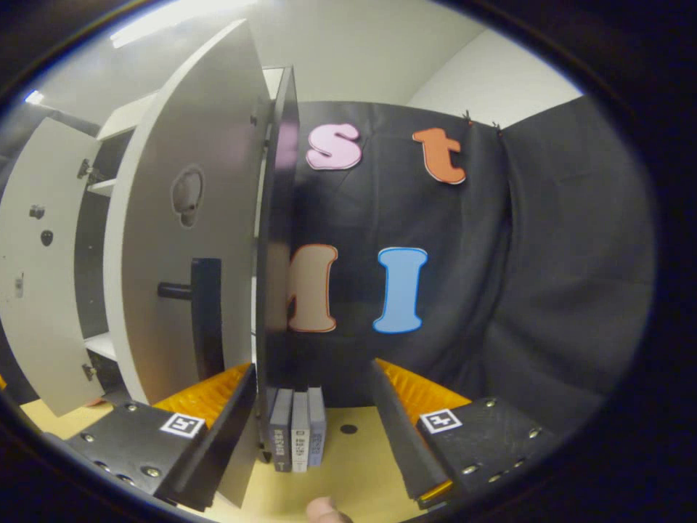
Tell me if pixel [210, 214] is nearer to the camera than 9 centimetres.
no
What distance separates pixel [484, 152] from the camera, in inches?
about 28.8 inches
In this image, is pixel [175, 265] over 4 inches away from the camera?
yes
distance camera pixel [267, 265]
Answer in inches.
about 13.0 inches
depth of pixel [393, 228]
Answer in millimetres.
about 741 millimetres
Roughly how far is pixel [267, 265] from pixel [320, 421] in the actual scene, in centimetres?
about 37.9 centimetres
